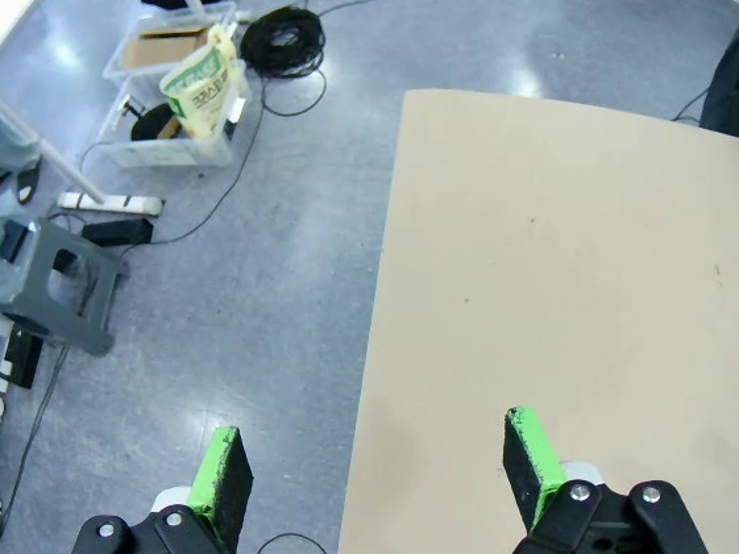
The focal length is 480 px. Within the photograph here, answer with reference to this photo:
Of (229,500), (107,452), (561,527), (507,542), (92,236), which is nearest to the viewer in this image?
(561,527)

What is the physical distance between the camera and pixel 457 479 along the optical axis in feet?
1.139

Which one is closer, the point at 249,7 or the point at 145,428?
the point at 145,428

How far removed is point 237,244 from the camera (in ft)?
4.982

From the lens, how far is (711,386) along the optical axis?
0.337 meters

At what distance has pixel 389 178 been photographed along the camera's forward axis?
151.9cm

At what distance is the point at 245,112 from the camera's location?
172.9 centimetres

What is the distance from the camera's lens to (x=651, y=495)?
8.7 cm

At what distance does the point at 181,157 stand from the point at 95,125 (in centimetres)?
66.9

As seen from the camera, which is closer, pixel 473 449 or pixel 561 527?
pixel 561 527

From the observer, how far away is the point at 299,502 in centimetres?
119.9

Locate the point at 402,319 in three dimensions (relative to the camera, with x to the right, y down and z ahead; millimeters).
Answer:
(27, 35, 399)

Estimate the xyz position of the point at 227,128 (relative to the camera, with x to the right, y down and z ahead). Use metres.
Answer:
(-0.524, -0.549, 1.653)

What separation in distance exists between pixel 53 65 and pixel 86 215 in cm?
128.9

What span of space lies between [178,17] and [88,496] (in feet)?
6.546

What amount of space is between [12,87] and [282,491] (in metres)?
2.800

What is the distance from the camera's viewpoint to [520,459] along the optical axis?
121mm

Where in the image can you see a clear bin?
(190,151)

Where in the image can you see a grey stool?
(54, 284)
